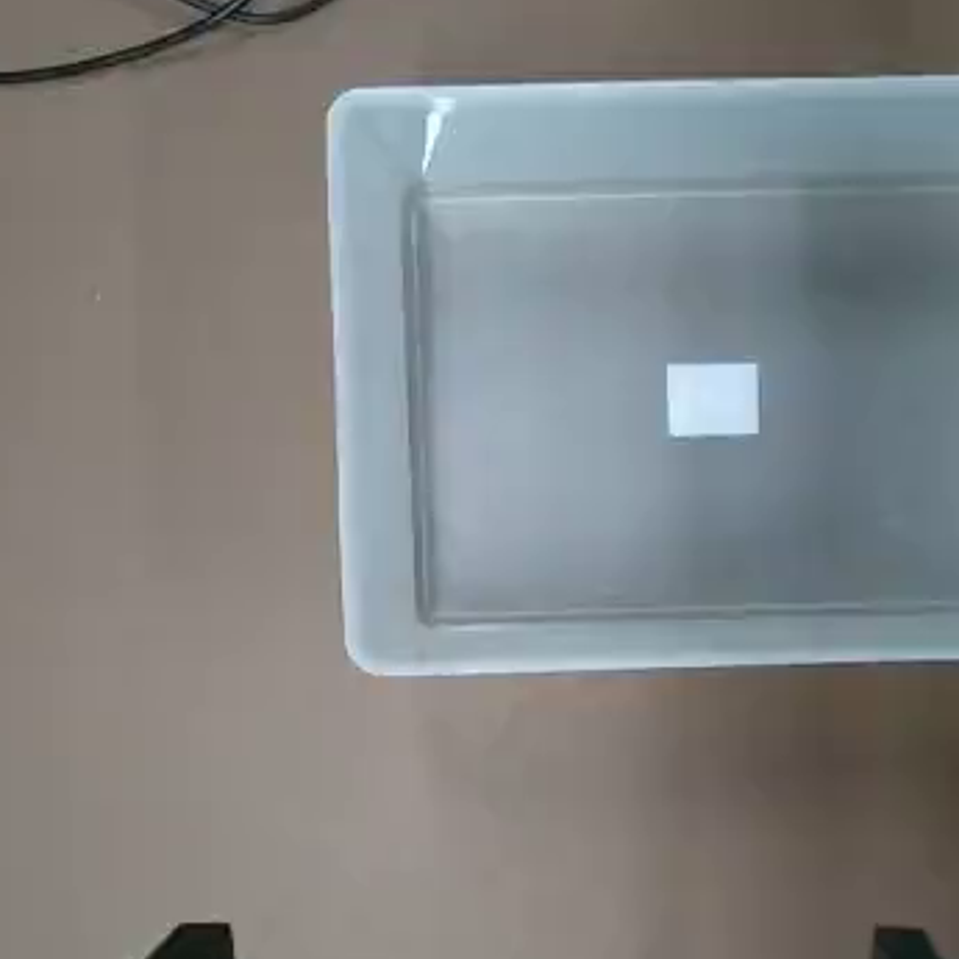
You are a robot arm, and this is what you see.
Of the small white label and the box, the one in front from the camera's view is the box.
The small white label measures 5 centimetres across.
